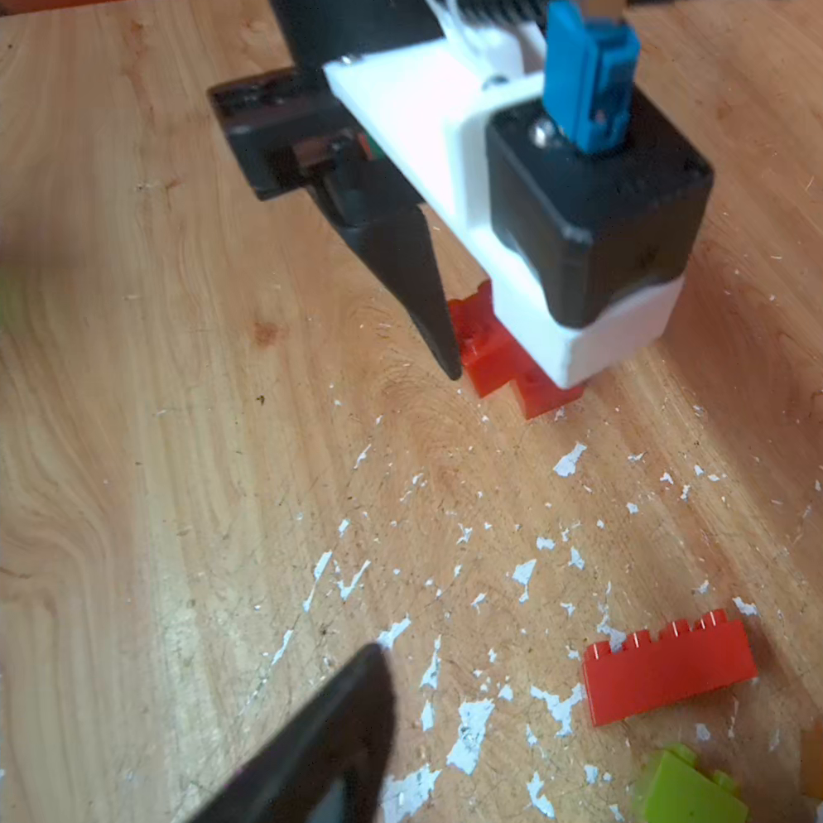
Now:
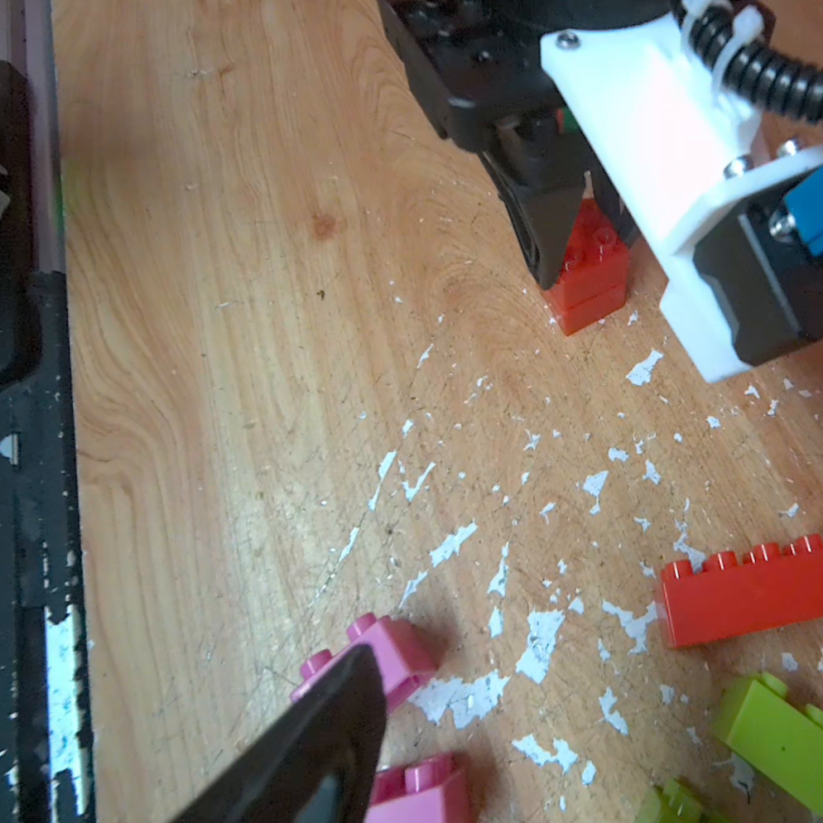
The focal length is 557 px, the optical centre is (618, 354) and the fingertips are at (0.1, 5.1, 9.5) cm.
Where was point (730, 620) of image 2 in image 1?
[647, 695]
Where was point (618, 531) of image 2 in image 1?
[545, 617]
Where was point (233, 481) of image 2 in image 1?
[163, 590]
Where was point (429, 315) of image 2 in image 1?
[367, 417]
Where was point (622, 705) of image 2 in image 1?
[548, 788]
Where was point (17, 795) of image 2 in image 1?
out of view
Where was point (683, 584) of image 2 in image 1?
[603, 664]
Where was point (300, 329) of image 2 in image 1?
[239, 434]
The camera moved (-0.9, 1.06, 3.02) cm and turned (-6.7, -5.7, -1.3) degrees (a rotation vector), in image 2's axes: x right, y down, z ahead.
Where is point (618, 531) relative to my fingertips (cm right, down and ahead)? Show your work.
Same point in image 1: (545, 617)
Lens distortion: small
Without the rotation = (545, 617) rotated by (6.7, 5.7, 1.3) degrees = (598, 538)
Disparity in x = 598 - 618 = -20 px
Pixels from centre = 598 - 618 = -20 px
Depth = (focal length * move right - pixels from centre * move ahead) / disparity = (557 * (-0.9) - (-20) * 3.02) / (-20) = (-501.3 - (-60.4)) / (-20) = -440.9 / (-20) = 22.0 cm
Right of the camera ~ 0.0 cm
Down from the camera ~ 6.5 cm
Offset = (right, down, depth) - fingertips = (0.0, 6.5, 22.0) - (0.1, 5.1, 9.5) = (-0.1, 1.4, 12.5) cm
Between the fingers? no
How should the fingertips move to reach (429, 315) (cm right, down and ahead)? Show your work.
Same point in image 1: (367, 417)
Lens distortion: small, but non-square pixels can throw off triangulation
Depth ~ 26.1 cm
Right of the camera = (x - centre x) * depth / focal length = (429 - 618) * 26.1 / 557 = -8.9 cm
Down from the camera = (y - centre y) * depth / focal length = (315 - 354) * 26.1 / 557 = -1.8 cm
Offset = (right, down, depth) - fingertips = (-8.9, -1.8, 26.1) - (0.1, 5.1, 9.5) = (-9.0, -6.9, 16.6) cm
Between the fingers? no
